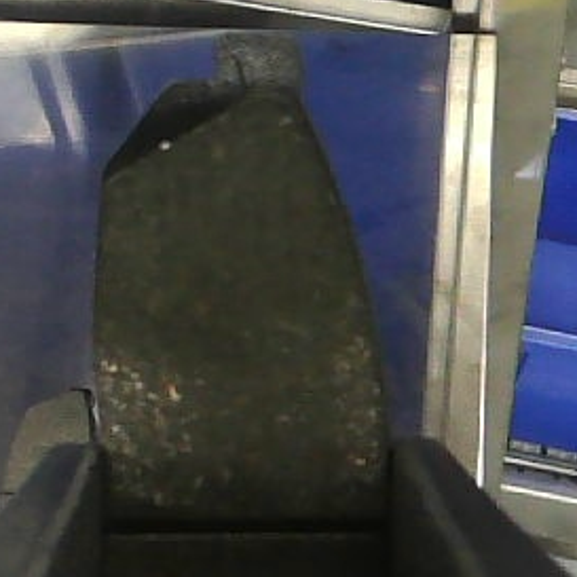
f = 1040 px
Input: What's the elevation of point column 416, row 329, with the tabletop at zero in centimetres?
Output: 0.0 centimeters
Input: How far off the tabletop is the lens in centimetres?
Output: 32.7 centimeters
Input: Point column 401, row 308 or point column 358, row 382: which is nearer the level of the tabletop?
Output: point column 401, row 308
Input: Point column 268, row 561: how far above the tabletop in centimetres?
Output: 22.4 centimeters
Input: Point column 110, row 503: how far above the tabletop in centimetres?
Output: 22.9 centimeters
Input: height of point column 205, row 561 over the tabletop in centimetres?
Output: 22.4 centimeters
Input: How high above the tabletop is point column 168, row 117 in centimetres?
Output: 25.5 centimeters
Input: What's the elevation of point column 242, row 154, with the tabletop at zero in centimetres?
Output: 25.3 centimeters
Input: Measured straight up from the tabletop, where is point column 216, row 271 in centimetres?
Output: 24.4 centimeters
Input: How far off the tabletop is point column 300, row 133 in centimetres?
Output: 25.3 centimeters
